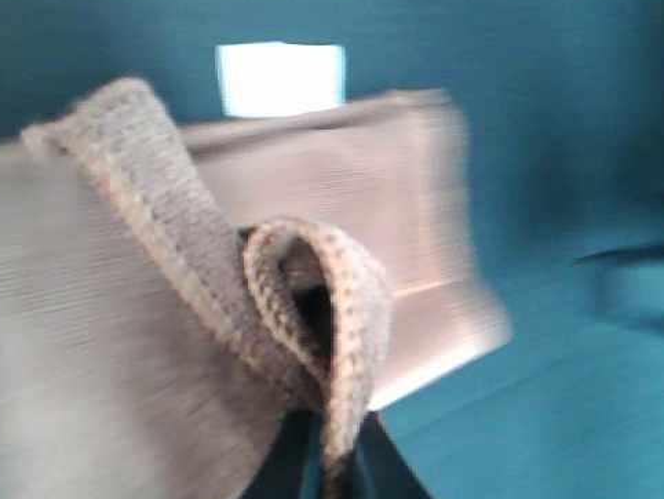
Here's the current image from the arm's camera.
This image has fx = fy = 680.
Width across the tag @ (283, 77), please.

That'd be about 2.6 centimeters.

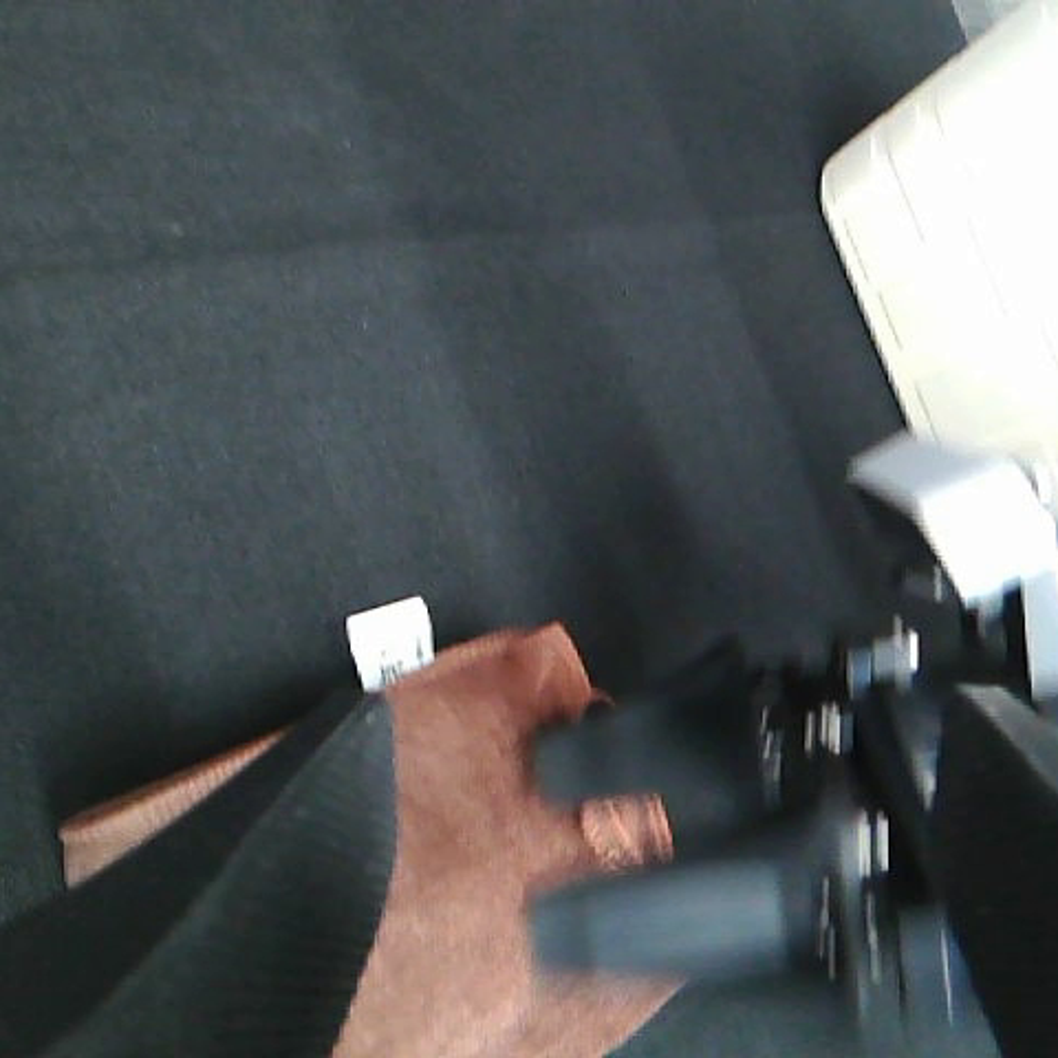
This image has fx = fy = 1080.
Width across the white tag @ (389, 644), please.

That'd be about 2.7 centimeters.

